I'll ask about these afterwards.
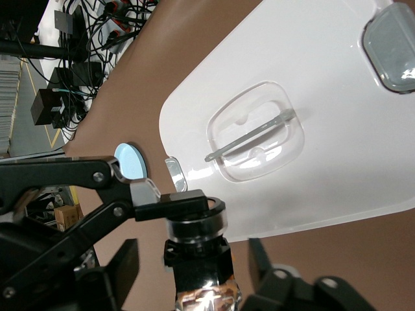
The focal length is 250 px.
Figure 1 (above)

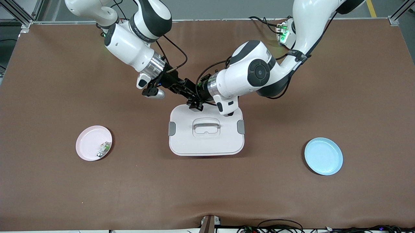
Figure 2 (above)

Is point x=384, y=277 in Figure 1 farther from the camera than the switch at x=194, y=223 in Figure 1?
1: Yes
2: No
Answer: 1
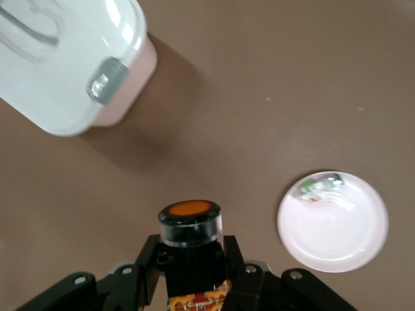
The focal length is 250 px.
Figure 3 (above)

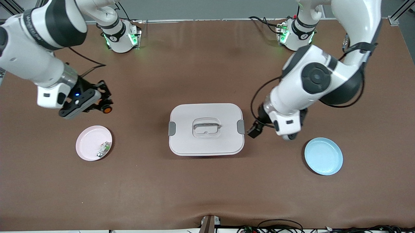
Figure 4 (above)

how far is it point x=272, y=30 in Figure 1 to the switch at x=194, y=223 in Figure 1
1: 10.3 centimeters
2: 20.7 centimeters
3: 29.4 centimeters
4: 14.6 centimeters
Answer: 2
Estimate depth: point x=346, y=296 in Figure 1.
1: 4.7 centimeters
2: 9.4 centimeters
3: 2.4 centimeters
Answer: 2
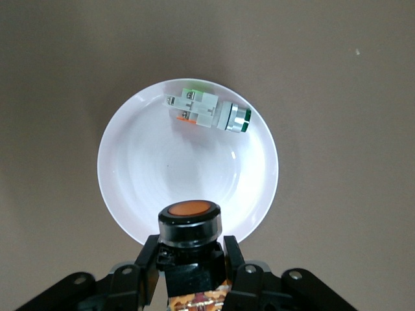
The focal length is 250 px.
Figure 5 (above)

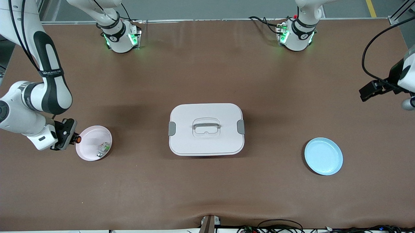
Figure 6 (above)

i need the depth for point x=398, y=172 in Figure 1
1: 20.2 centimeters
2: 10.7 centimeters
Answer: 1
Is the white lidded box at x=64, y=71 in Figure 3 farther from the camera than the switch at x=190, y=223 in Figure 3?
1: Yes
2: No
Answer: 1
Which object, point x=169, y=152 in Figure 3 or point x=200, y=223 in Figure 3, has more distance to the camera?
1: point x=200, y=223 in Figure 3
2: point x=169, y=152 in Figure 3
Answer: 2
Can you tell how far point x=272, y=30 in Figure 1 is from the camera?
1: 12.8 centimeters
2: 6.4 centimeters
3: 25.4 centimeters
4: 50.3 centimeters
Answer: 3
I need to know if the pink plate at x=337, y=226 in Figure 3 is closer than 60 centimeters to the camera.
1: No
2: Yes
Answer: 2
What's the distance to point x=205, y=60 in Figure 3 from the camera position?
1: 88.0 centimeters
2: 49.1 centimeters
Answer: 2
